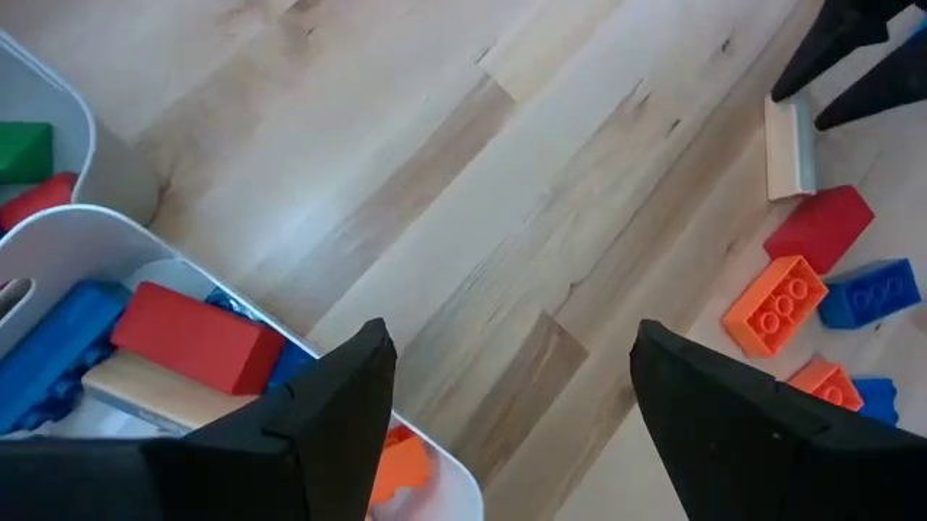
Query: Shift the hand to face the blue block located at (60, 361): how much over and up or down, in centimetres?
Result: left: 17.7 cm, down: 4.6 cm
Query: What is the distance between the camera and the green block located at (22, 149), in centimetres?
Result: 20.5 cm
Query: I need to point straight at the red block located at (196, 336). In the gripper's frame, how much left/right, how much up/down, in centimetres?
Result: left: 12.3 cm, down: 3.9 cm
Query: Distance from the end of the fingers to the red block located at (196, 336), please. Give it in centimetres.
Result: 14.9 cm
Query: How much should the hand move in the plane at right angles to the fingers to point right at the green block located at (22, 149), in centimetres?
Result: left: 20.7 cm, up: 3.3 cm
